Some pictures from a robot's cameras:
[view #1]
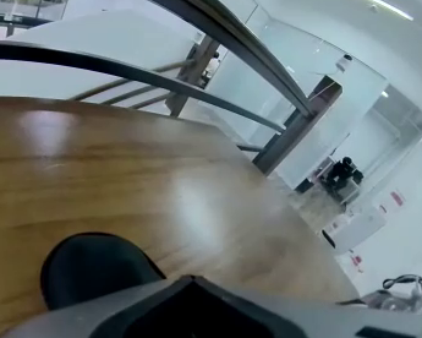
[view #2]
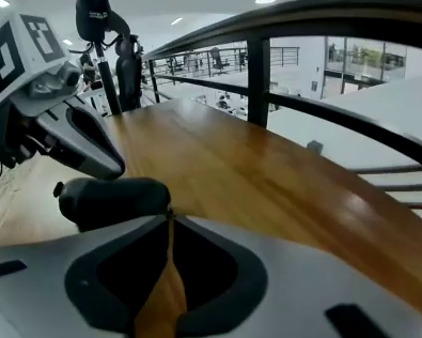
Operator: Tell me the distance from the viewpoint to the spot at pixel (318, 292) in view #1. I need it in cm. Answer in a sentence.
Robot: In camera coordinates, the spot at pixel (318, 292) in view #1 has a depth of 24.8 cm.
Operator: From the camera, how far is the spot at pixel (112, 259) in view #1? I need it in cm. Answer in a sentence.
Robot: The depth at the spot at pixel (112, 259) in view #1 is 9.8 cm.
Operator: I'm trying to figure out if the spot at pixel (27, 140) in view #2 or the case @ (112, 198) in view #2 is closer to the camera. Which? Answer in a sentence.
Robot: Between the spot at pixel (27, 140) in view #2 and the case @ (112, 198) in view #2, the lens is nearest to the spot at pixel (27, 140) in view #2.
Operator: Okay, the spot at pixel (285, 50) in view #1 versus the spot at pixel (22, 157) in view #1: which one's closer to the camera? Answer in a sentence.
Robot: When the spot at pixel (285, 50) in view #1 and the spot at pixel (22, 157) in view #1 are compared by distance to the camera, the closer is the spot at pixel (22, 157) in view #1.
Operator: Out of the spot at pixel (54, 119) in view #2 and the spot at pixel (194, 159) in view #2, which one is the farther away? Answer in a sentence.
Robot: Of the spot at pixel (54, 119) in view #2 and the spot at pixel (194, 159) in view #2, the one farther from the camera is the spot at pixel (194, 159) in view #2.
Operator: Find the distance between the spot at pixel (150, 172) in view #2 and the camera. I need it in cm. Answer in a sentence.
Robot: The distance between the camera and the spot at pixel (150, 172) in view #2 comes out to 26.7 cm.
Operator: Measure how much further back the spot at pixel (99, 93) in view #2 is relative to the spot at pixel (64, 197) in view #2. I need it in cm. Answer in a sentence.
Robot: Along the optical axis, the spot at pixel (99, 93) in view #2 is offset behind the spot at pixel (64, 197) in view #2 by 140.1 cm.
